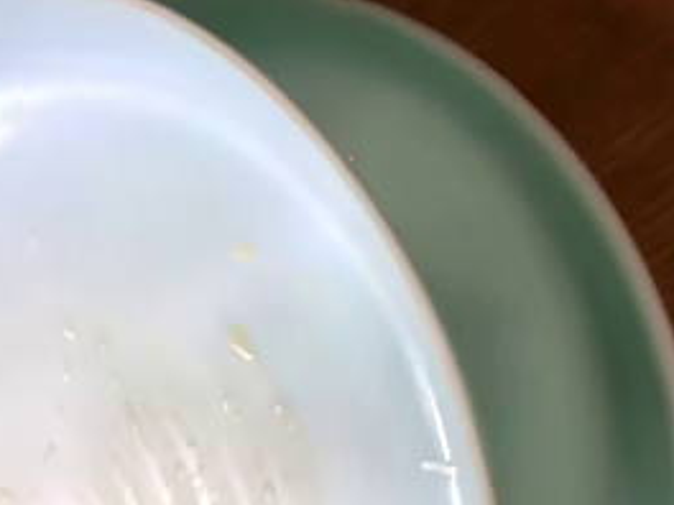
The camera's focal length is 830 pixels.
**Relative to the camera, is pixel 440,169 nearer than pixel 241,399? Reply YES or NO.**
NO

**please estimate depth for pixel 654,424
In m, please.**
0.131

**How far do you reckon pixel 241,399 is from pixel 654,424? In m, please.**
0.067

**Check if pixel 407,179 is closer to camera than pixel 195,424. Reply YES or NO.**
NO

